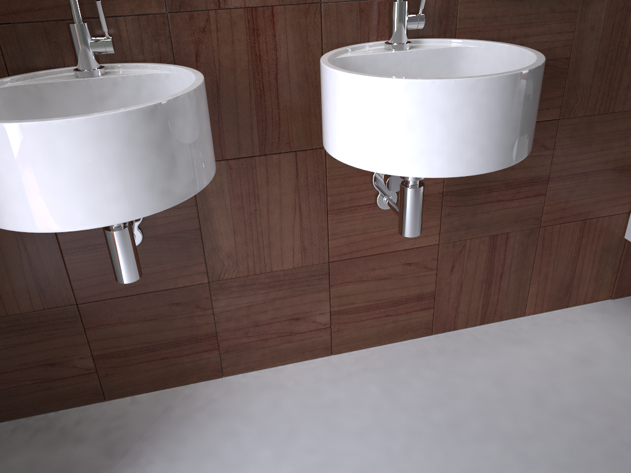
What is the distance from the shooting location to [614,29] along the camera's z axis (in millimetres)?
1345

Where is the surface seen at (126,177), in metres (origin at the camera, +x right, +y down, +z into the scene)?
(-0.28, -0.09, 0.80)

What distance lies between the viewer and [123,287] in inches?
52.2

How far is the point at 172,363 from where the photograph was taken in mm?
1466

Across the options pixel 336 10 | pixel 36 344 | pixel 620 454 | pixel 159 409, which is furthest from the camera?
pixel 159 409

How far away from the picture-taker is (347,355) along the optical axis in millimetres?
1595

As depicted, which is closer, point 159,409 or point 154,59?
point 154,59

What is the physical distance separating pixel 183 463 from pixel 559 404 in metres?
0.95

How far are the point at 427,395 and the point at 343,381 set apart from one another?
229mm

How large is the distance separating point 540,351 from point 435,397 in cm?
38

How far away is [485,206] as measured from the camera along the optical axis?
1.49 meters

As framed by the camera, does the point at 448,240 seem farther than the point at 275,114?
Yes

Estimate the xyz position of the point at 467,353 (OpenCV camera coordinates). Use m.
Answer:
(0.44, 0.34, 1.58)

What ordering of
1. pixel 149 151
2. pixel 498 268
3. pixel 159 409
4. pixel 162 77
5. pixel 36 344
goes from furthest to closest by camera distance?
pixel 498 268 > pixel 159 409 > pixel 36 344 > pixel 162 77 > pixel 149 151

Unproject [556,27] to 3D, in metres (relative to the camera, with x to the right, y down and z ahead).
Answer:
(0.58, -0.50, 1.30)

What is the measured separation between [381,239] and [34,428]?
3.34 ft

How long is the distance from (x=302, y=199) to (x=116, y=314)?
21.4 inches

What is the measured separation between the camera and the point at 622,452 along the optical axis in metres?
1.26

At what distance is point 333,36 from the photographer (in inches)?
46.5

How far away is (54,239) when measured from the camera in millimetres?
1231

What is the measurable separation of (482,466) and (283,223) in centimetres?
73

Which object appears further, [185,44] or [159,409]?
[159,409]

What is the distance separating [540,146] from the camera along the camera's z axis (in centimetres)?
145
